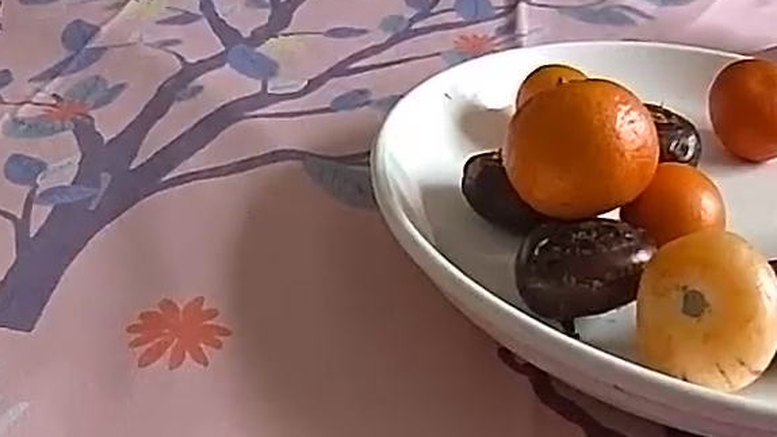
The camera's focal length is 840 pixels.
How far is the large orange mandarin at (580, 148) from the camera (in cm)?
23.8
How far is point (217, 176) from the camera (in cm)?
33.4
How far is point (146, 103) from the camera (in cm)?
40.2
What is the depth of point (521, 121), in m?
0.234
